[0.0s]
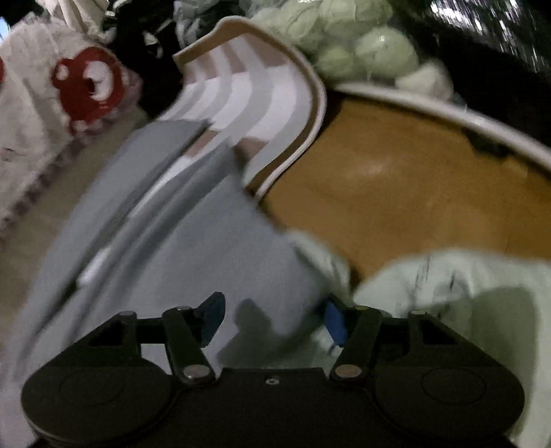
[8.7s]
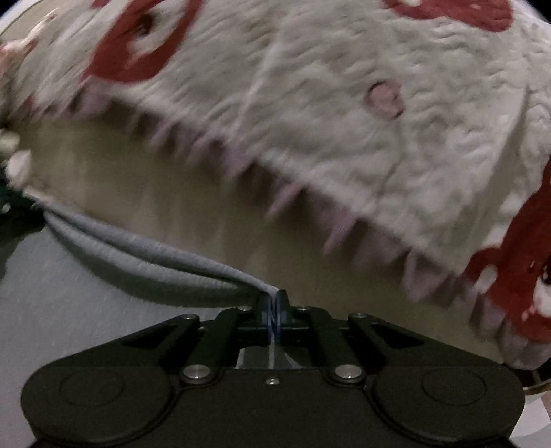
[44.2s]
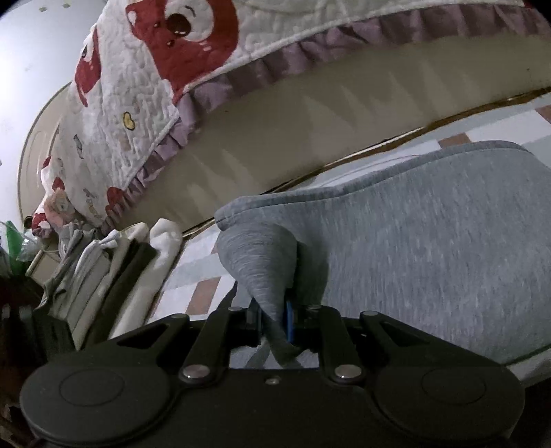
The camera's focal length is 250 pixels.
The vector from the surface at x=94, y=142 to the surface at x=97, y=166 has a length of 8.3 cm.
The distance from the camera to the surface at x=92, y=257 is 44.6 cm.
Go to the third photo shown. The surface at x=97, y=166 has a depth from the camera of 57.8 cm.
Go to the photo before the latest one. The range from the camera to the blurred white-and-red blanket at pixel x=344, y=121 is 24.7 cm.
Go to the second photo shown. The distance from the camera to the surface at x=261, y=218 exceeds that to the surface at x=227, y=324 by 23.4 cm.
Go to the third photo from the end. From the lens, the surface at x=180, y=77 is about 54.5 cm away.
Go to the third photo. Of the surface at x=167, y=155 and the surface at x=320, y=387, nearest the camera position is the surface at x=320, y=387.
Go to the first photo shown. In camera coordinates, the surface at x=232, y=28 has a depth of 26.9 cm.
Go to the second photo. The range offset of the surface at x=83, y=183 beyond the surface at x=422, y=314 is 15.9 cm.
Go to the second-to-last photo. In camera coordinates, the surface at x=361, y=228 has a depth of 27.1 cm.
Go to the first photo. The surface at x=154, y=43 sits 42.6 cm from the camera.
